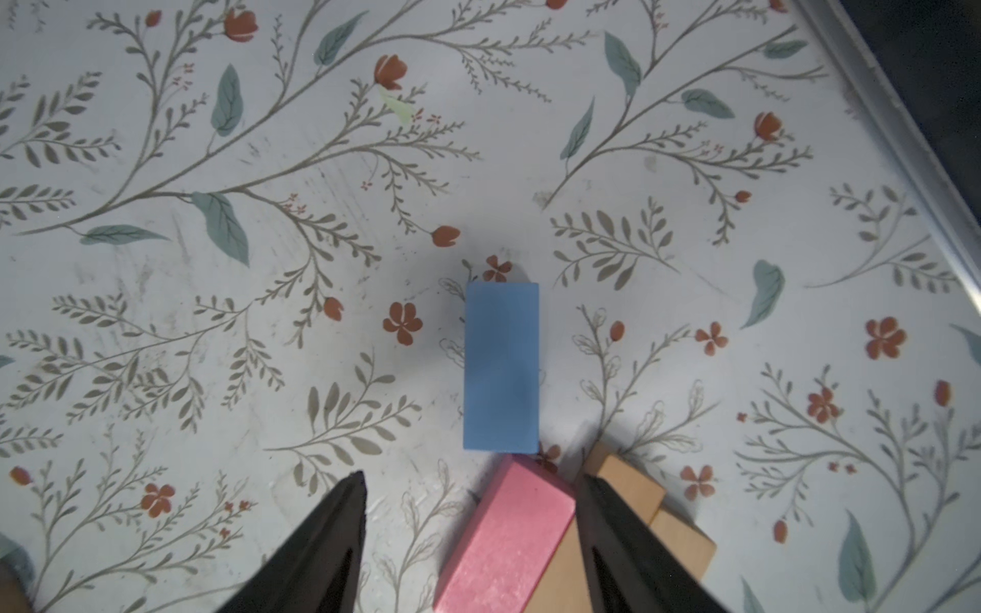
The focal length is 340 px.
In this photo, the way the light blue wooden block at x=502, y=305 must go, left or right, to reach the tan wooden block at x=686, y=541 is right.
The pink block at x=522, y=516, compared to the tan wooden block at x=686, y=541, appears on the left side in the image.
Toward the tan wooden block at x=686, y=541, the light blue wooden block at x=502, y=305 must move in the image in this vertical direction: down.
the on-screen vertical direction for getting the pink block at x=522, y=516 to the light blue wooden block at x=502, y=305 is up
